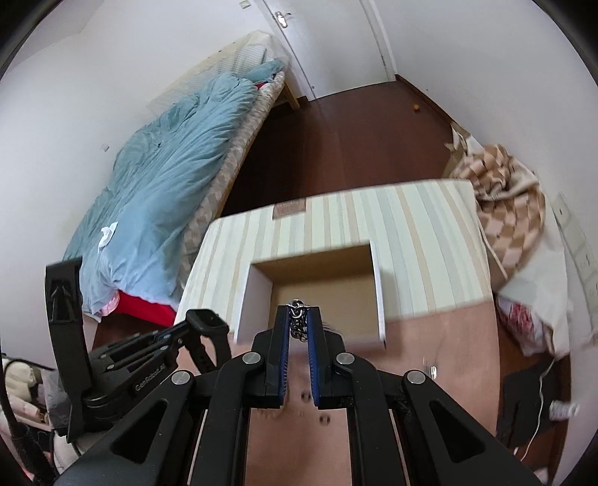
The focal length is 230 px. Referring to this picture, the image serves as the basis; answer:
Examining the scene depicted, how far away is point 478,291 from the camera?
23.9 centimetres

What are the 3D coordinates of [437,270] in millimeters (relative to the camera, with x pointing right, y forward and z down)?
(197, 283, 23)

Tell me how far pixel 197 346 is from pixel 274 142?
1797mm

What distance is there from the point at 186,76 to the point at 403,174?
7.326 feet

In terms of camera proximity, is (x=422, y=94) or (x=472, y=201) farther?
(x=422, y=94)

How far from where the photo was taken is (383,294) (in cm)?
30.0

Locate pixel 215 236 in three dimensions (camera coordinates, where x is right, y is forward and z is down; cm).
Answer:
(-19.4, 52.4, -4.2)

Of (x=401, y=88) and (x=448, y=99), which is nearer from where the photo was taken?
(x=448, y=99)

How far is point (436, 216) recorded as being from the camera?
1.066ft

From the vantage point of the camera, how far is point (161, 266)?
47.2 centimetres

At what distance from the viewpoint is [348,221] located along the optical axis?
15.42 inches

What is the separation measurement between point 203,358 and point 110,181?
192.6 cm

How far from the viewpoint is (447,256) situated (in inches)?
11.24

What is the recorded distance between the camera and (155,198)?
20.11 inches

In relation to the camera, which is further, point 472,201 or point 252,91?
point 252,91

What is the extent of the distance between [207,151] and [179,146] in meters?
0.16

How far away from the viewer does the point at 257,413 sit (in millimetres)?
270
